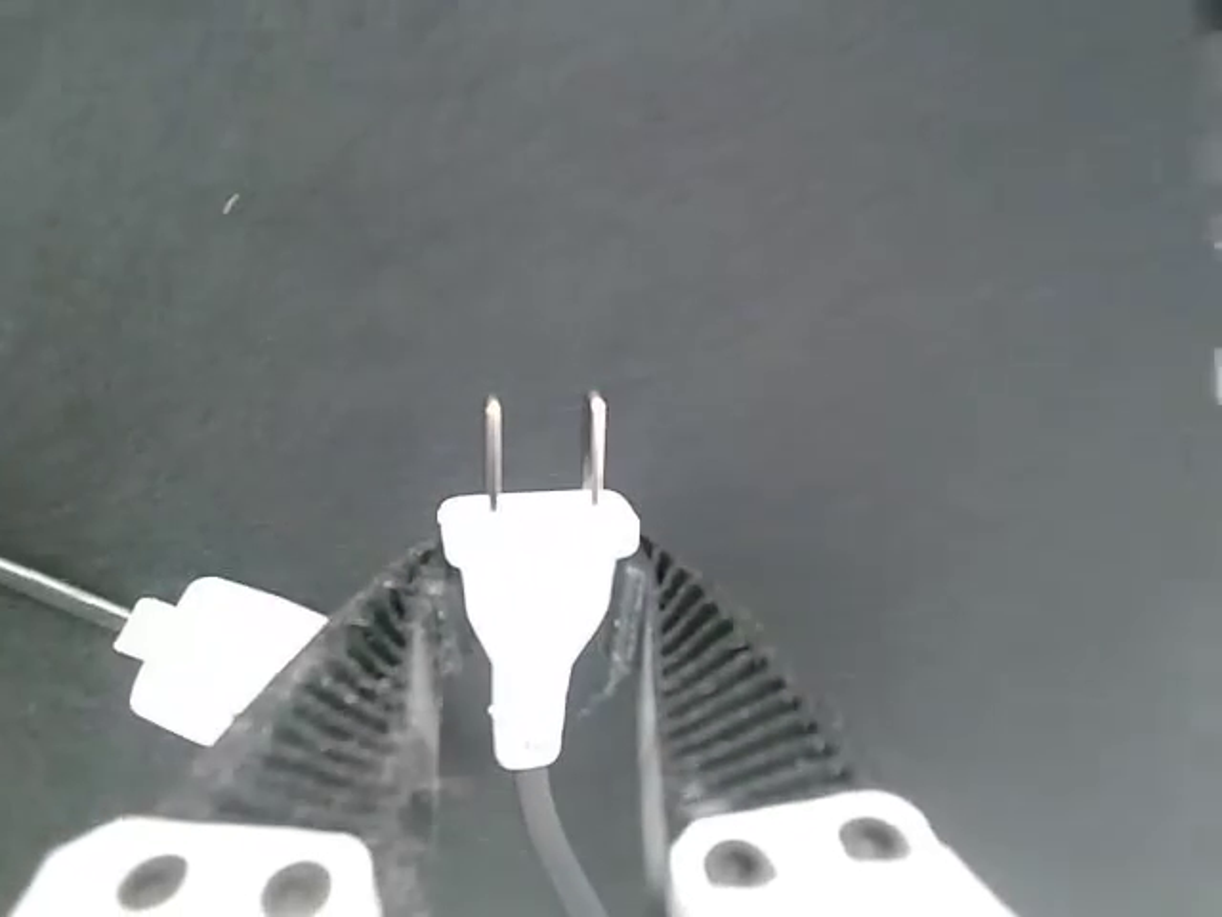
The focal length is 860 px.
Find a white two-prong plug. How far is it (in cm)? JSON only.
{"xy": [539, 554], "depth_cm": 11.9}
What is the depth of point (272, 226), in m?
0.190
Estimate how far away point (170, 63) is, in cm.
17.8
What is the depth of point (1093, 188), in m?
0.262
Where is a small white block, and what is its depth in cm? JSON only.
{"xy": [199, 658], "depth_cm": 19.7}
